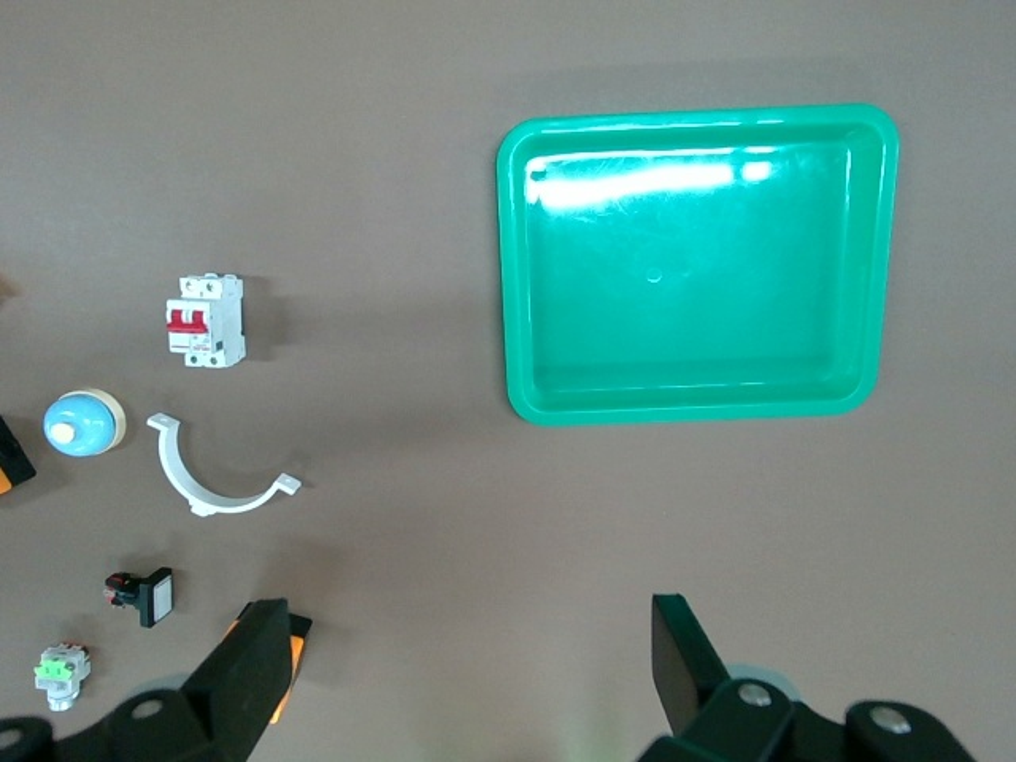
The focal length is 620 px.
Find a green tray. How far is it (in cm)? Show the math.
Pixel: (696, 254)
Edges: (501, 274), (888, 257)
Apparent span = sqrt((888 - 501)^2 + (274 - 257)^2) = 387 px
Actual span: about 33.4 cm
Depth = focal length * actual span / apparent span = 620 * 33.4 / 387 = 53.5 cm
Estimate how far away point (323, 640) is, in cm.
65.4
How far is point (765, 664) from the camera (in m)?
0.65
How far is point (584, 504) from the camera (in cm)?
60.9
